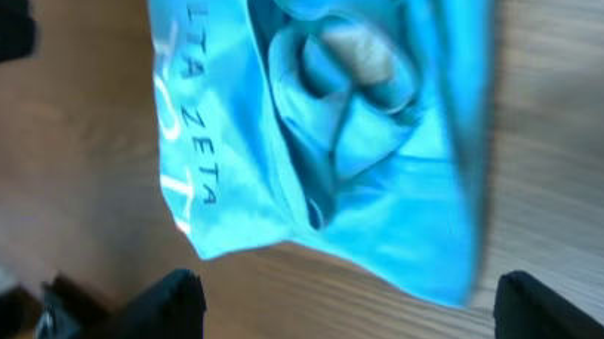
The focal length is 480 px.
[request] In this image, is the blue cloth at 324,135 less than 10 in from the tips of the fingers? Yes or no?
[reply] Yes.
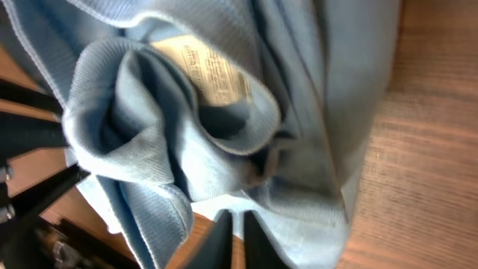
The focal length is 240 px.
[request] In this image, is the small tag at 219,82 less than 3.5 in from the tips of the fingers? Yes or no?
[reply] Yes.
